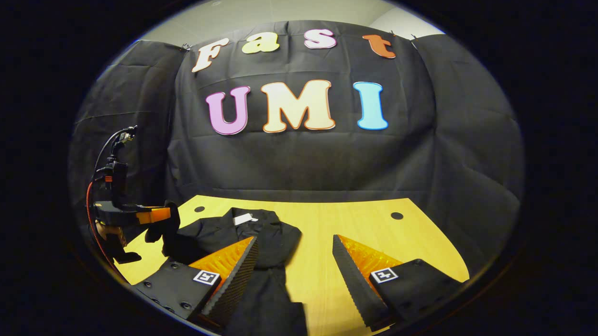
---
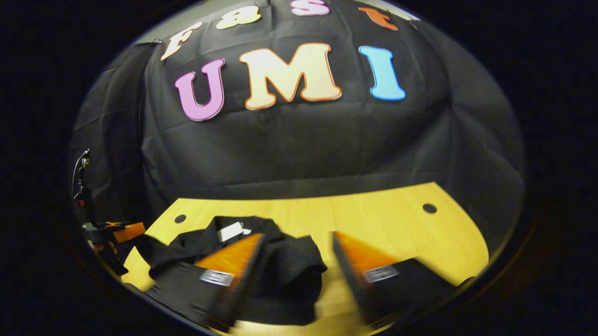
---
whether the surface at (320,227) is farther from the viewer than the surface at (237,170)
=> no
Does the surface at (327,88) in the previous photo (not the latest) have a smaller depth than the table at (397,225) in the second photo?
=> no
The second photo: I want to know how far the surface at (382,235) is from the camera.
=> 31.1 centimeters
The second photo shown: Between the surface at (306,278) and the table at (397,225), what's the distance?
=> 27.4 centimeters
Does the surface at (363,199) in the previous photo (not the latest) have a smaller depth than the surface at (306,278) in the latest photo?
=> no
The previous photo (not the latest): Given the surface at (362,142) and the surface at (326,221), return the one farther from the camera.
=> the surface at (362,142)
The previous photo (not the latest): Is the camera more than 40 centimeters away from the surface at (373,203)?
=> yes
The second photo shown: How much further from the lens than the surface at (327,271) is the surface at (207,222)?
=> 17.3 centimeters
